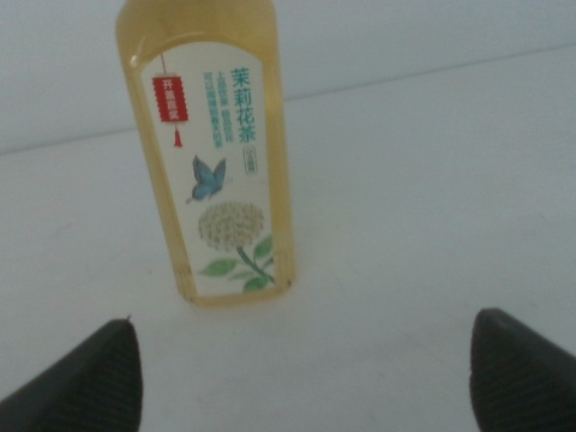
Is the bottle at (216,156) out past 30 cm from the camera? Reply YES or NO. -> NO
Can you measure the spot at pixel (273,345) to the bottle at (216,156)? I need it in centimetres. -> 8.9 cm
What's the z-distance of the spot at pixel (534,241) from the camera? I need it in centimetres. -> 29.0 cm
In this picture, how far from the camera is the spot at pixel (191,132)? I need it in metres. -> 0.209 m
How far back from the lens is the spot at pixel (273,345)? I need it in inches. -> 9.6 in
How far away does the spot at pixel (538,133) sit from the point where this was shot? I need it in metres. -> 0.385 m
